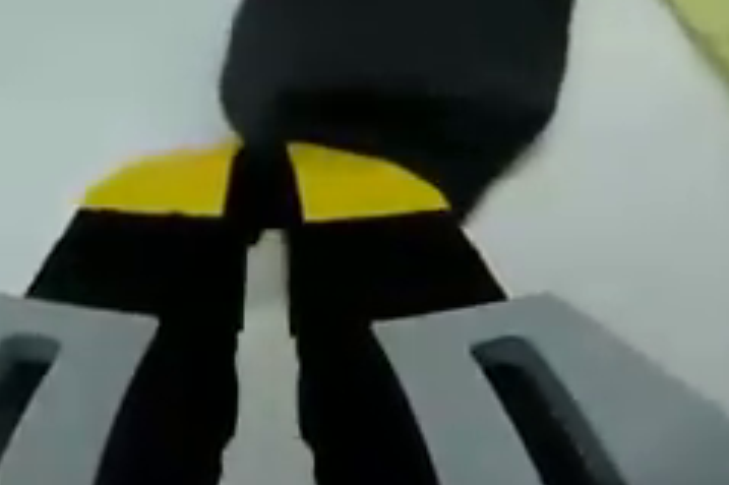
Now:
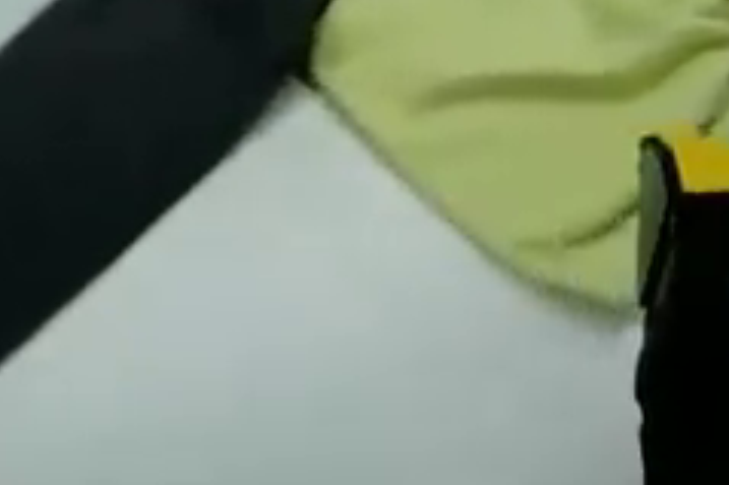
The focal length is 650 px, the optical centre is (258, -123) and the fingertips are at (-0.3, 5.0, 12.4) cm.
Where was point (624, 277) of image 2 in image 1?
out of view
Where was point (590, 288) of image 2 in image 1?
out of view
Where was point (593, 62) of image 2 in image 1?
out of view
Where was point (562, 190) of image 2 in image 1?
out of view
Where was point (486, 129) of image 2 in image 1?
out of view
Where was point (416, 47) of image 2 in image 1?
out of view
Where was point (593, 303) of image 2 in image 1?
out of view
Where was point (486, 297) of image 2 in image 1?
[699, 92]
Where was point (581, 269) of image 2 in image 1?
out of view
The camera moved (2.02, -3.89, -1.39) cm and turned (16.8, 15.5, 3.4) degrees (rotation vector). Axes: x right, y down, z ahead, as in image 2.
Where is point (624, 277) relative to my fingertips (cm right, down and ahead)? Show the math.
In image 1: out of view, so can't triangulate
Depth by eye ≈ 18.1 cm
Right of the camera ≈ 13.8 cm
Down from the camera ≈ 15.1 cm
From the fingertips = (right, down, depth) - fingertips = (13.8, 15.1, 18.1) - (-0.3, 5.0, 12.4) = (14.1, 10.1, 5.7) cm
Would the fingertips close on that exact spot? no
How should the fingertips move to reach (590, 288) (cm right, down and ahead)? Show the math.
In image 1: out of view, so can't triangulate
Depth by eye ≈ 18.0 cm
Right of the camera ≈ 12.2 cm
Down from the camera ≈ 15.1 cm
From the fingertips = (right, down, depth) - fingertips = (12.2, 15.1, 18.0) - (-0.3, 5.0, 12.4) = (12.5, 10.1, 5.6) cm
Would the fingertips close on that exact spot? no
